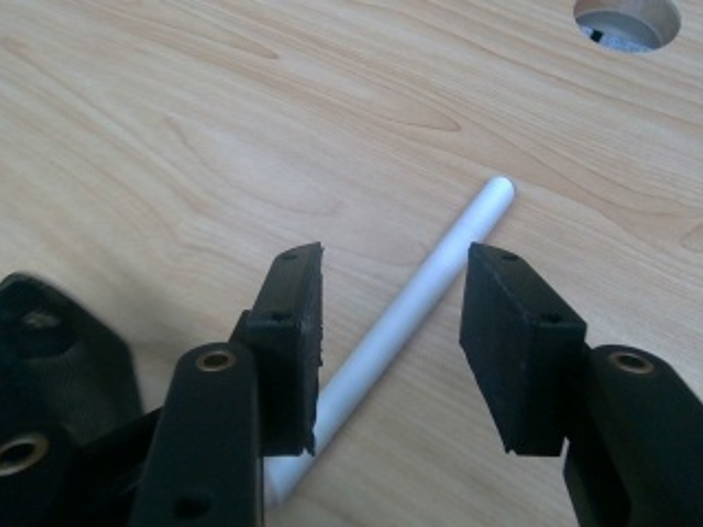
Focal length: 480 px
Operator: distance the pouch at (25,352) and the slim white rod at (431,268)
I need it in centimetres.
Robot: 12.6 centimetres.
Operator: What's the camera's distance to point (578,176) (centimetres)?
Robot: 20.1 centimetres.
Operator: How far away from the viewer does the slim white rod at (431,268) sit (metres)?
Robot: 0.176 metres.
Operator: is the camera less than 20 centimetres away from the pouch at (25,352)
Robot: Yes.
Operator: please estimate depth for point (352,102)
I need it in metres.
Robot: 0.223 metres.
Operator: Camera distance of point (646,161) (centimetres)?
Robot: 20.3 centimetres.
